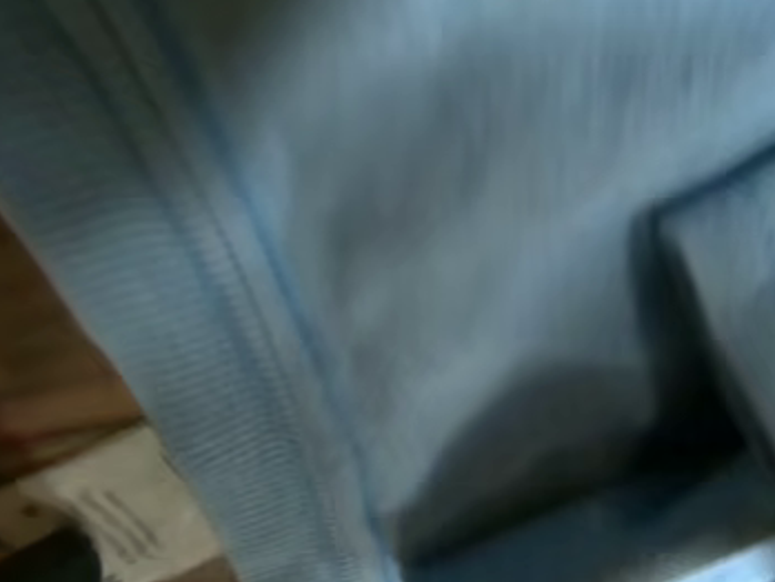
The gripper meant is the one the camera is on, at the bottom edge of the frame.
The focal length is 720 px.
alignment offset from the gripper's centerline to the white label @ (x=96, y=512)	left 4 centimetres; up 1 centimetre
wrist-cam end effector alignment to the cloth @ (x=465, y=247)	right 0 centimetres; up 4 centimetres
